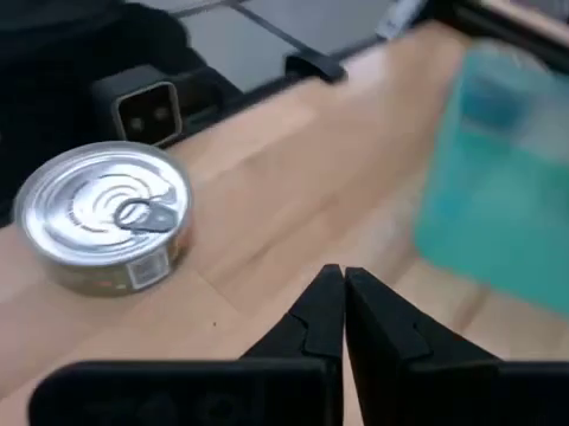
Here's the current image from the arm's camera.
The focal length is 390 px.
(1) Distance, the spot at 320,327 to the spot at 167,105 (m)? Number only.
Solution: 0.230
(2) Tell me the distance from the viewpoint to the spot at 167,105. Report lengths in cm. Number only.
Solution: 26.2
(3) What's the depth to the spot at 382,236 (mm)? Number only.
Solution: 257
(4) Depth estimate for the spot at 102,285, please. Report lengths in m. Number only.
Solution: 0.197
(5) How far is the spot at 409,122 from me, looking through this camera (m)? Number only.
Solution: 0.343
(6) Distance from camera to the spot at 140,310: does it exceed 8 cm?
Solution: yes
